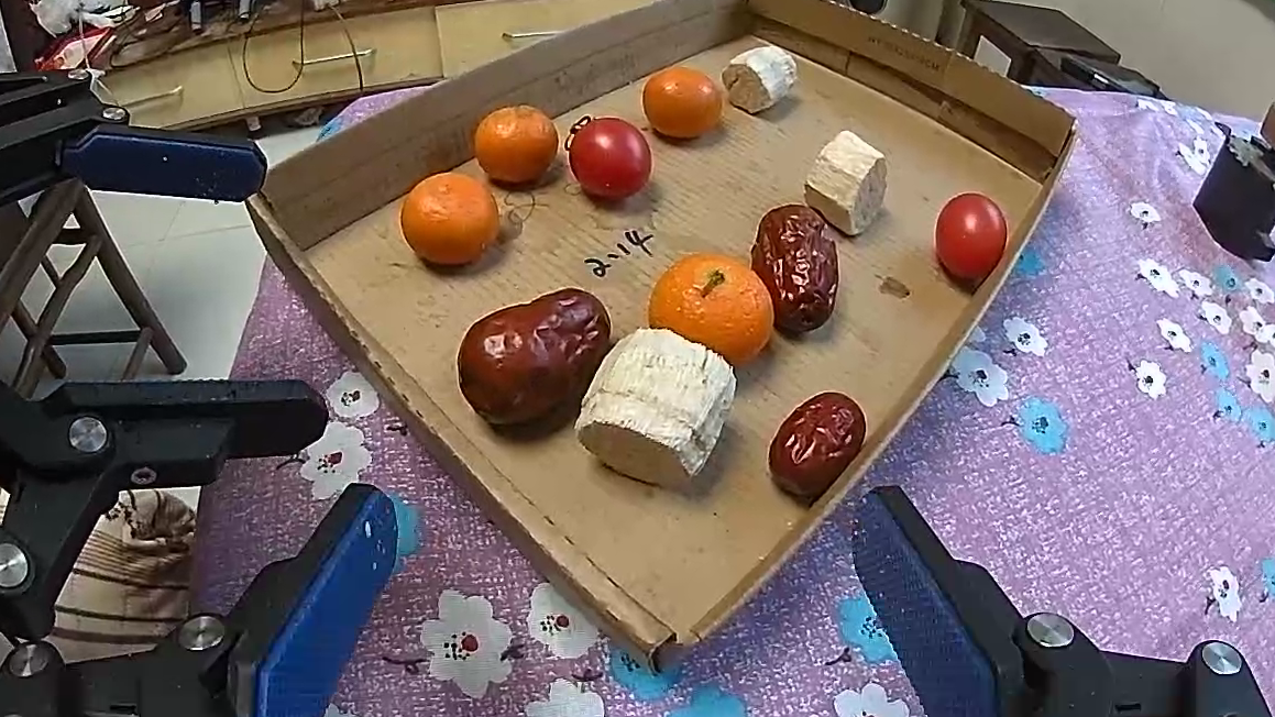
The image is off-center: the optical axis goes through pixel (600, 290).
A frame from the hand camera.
From the gripper camera's point of view, where exactly is the smaller red date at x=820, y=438? Please answer with x, y, z in centimeters using the axes x right, y down, z forward.
=> (5.1, 3.3, 16.8)
Determine the vector, in centimeters, from the camera's origin to the pale chunk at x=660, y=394, with components along x right, y down, z forward.
=> (0.9, 2.0, 16.1)
